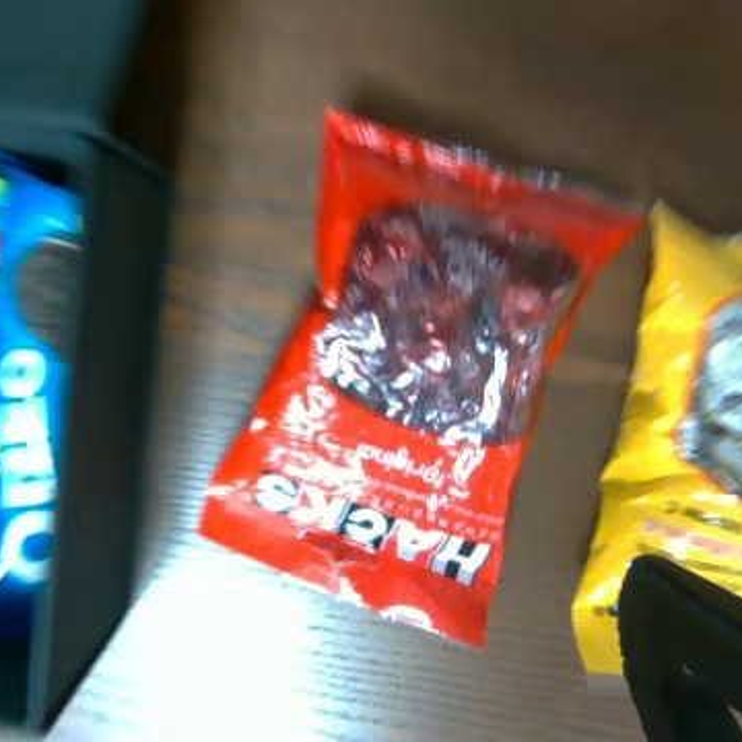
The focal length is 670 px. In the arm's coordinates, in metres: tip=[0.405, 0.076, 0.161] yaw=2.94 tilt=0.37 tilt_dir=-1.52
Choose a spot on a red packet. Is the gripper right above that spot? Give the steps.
Red packet: pixel (365, 475)
Where the gripper would land: (325, 436)
Gap right in the picture: about 0.014 m
Gap up in the picture: about -0.014 m
Picture right, in the arm's axes = (cos(yaw), sin(yaw)) = (cos(2.94), sin(2.94)) = (-0.980, 0.200)
Picture up, in the arm's axes = (-sin(yaw), cos(yaw)) = (-0.200, -0.980)
Move = gap right * picture right + gap up * picture up = 0.014 * (-0.980, 0.200) + (-0.014) * (-0.200, -0.980) = (-0.011, 0.017) m
Goal = tip + move = (0.405, 0.076) + (-0.011, 0.017) = (0.394, 0.093) m
Length of the move = sqrt((-0.011)^2 + 0.017^2) = 0.02025 m
Lined up (within 0.02 m)? 0.02025 >= 0.02, so no
